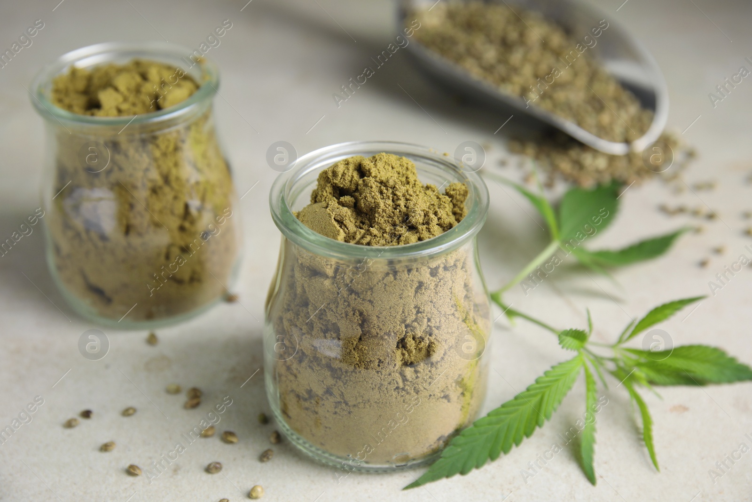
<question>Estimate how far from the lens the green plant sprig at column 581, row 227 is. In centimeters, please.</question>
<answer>33.6 centimeters</answer>
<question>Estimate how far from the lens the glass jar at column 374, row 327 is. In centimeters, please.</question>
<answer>24.4 centimeters</answer>
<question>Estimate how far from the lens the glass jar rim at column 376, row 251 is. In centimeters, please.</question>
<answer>23.7 centimeters</answer>
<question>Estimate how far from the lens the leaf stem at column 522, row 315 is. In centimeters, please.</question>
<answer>30.2 centimeters</answer>
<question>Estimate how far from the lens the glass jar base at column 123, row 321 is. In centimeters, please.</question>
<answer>30.7 centimeters</answer>
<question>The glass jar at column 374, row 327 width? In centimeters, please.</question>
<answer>5.6 centimeters</answer>
